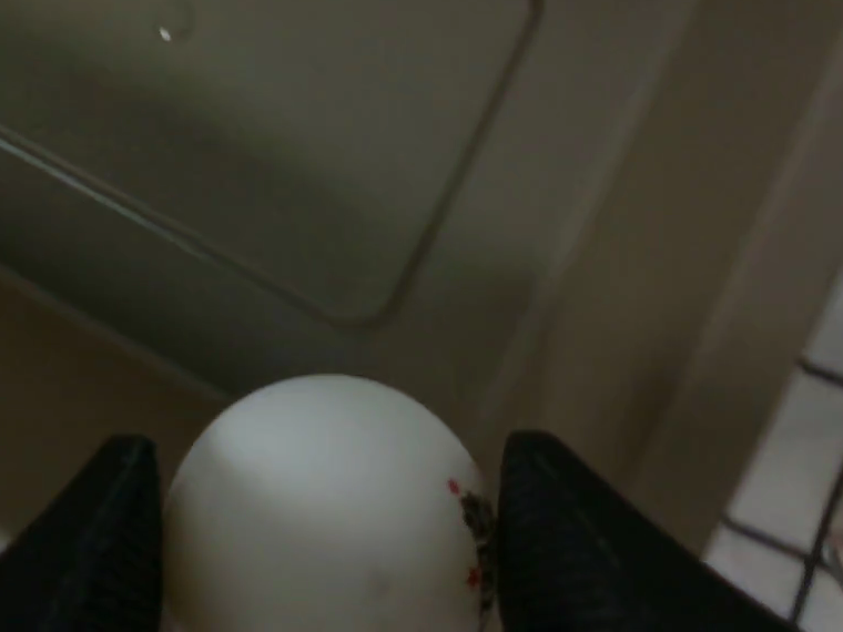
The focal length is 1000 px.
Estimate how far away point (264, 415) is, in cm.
11.3
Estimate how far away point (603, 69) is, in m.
0.244
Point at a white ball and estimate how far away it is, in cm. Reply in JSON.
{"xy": [324, 500], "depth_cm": 10.3}
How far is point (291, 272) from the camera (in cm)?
25.4
